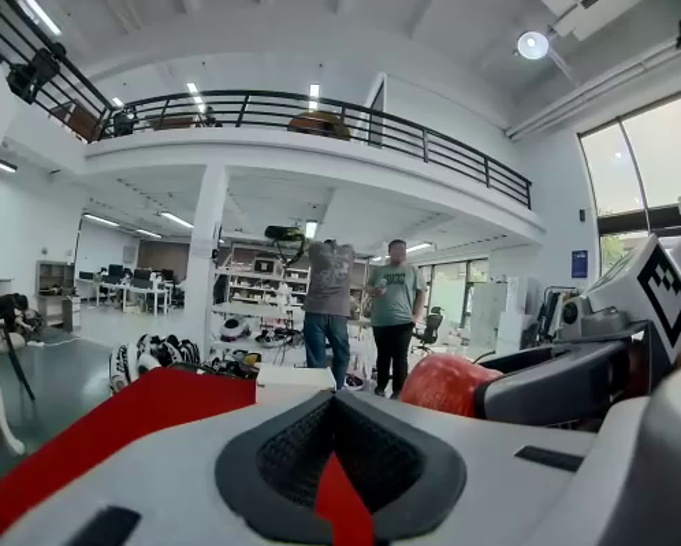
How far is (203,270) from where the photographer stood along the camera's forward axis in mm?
1995

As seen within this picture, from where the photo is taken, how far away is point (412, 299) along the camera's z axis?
207.2 centimetres

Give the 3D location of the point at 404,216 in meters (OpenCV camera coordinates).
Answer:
(1.238, -1.102, 3.910)

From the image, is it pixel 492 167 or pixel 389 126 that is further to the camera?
pixel 492 167

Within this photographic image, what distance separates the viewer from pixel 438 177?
2.536 m

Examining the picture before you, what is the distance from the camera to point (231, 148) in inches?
81.89

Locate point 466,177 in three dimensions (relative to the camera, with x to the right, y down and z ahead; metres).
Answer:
(2.111, -1.626, 3.042)

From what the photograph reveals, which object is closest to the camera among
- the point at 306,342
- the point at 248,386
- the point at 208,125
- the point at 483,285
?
the point at 248,386

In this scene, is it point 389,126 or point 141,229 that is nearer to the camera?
point 389,126

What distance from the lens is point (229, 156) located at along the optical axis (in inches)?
81.76

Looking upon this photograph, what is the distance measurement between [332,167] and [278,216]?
265.9 centimetres

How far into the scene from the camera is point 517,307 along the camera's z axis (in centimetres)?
320.5

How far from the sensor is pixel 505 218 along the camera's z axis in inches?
115.63

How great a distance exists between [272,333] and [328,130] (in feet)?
9.058

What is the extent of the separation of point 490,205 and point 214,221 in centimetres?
390.3

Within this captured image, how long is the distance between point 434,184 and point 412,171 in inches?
15.48

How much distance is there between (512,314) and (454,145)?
3170 mm

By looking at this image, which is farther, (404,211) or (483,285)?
(483,285)

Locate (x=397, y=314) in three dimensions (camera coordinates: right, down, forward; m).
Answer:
(0.582, 0.414, 2.040)

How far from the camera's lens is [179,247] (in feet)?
17.374

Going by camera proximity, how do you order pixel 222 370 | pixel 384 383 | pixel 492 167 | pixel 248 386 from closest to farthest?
pixel 248 386 < pixel 222 370 < pixel 384 383 < pixel 492 167

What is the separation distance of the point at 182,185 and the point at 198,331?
274.0 centimetres

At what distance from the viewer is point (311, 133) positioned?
99.82 inches
